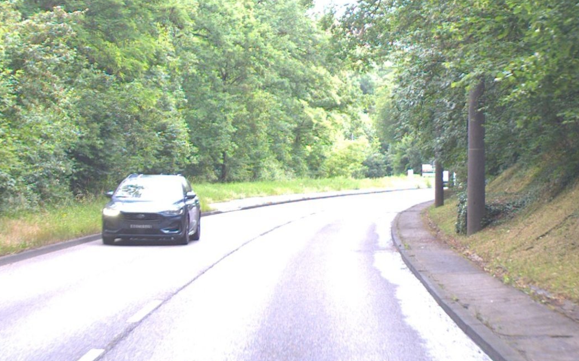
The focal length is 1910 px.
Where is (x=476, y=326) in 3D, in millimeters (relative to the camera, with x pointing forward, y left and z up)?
(18254, -1788, -1390)

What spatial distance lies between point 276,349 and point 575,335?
2700mm

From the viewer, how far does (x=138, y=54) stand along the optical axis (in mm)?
58019

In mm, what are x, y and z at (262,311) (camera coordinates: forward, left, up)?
(20833, 295, -1425)

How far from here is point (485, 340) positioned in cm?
1749

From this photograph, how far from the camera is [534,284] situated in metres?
23.6

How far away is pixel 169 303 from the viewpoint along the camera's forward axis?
71.6 ft

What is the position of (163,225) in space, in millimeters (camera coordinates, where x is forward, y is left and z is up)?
(40524, 2668, -952)

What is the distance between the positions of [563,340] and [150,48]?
142 ft

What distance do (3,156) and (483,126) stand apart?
11031mm

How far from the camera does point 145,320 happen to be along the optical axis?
1913 centimetres

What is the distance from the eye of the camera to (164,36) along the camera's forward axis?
59.4m

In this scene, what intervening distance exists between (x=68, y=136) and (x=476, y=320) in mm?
26306

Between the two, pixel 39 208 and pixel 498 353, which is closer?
pixel 498 353

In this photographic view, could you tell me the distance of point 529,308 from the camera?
19.8 meters

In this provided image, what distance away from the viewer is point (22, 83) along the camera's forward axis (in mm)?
34267

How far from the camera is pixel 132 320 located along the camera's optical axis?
62.8ft

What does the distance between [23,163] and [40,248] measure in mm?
1888

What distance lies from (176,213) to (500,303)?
20331 millimetres
